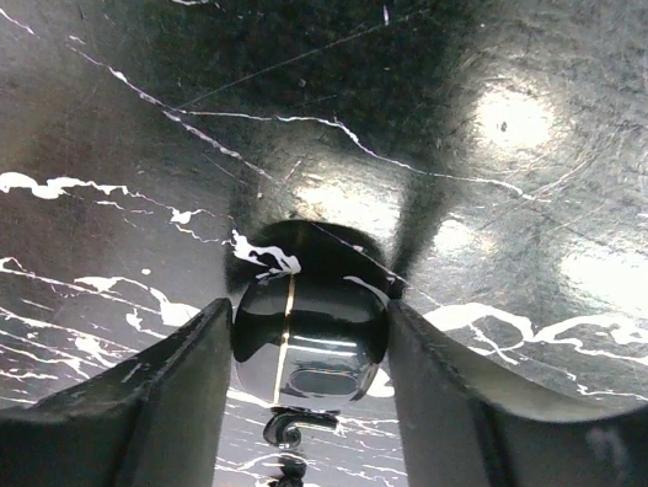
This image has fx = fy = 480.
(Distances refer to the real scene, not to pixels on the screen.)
**How far is the spot at column 360, row 39 located from the spot at column 331, row 296? Reply in plain English.**
The direct distance between the spot at column 360, row 39 and the spot at column 331, row 296 works out to 2.6 inches.

**Estimate how far from the lens the spot at column 251, row 130 is. Reply in plain English.**
From the viewpoint of this photo, the spot at column 251, row 130 is 4.3 inches away.

**Is the camera closer to the spot at column 466, row 181 than to the spot at column 360, row 39? Reply YES or NO.**
NO

**How far from the camera would you say the spot at column 354, row 399 is? Reply in plain English.**
Measured from the camera, the spot at column 354, row 399 is 5.8 inches away.

**Which has the larger depth value, the spot at column 331, row 296 or the spot at column 117, row 94? Reply in plain English.**
Between the spot at column 117, row 94 and the spot at column 331, row 296, the one that lies farther from the camera is the spot at column 331, row 296.

**If you stretched a string from the spot at column 117, row 94 straight to the spot at column 156, row 360, how long would it be? Reply in plain English.**
The spot at column 117, row 94 and the spot at column 156, row 360 are 2.3 inches apart.

